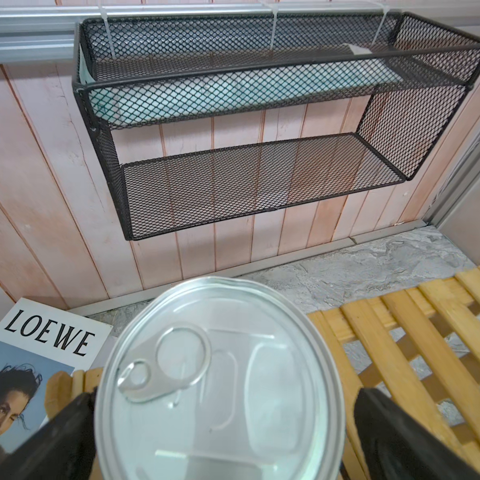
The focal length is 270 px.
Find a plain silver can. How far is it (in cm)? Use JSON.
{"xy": [231, 354], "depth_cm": 9.2}
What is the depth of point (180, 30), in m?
0.24
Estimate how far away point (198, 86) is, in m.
0.18
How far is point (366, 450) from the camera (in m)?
0.09
